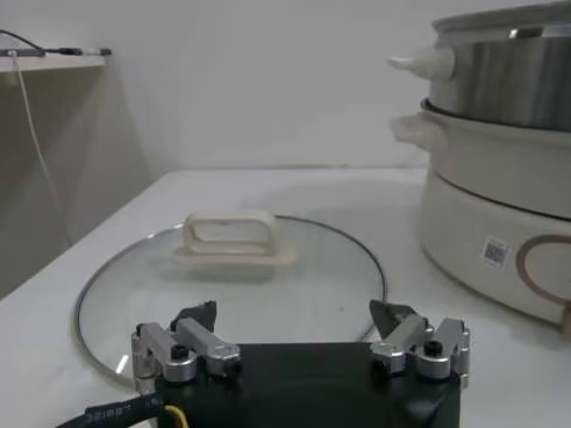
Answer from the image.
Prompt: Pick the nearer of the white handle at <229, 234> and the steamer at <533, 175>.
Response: The steamer.

